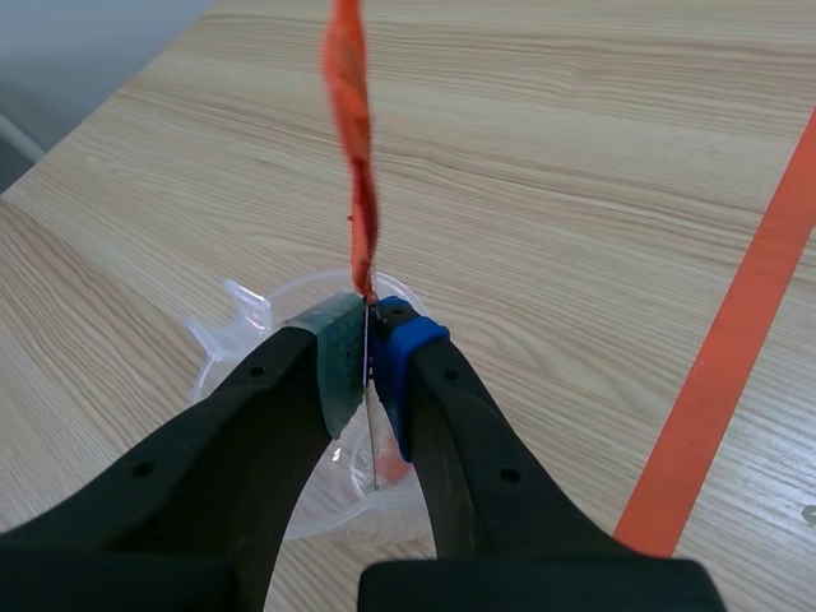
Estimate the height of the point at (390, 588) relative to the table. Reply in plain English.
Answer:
Its height is 17.5 centimetres.
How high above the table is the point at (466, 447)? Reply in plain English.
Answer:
It's 15.4 centimetres up.
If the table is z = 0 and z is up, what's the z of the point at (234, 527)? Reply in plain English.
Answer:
Its height is 15.8 centimetres.
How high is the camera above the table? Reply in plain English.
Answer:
The camera is at 22.0 centimetres.
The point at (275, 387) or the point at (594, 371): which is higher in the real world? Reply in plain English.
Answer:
It's the point at (275, 387).
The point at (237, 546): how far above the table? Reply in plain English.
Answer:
Its height is 15.6 centimetres.
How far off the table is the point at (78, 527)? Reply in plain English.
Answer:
It's 18.0 centimetres up.
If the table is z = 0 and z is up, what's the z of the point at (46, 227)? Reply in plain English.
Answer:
Its height is 0.0 centimetres.
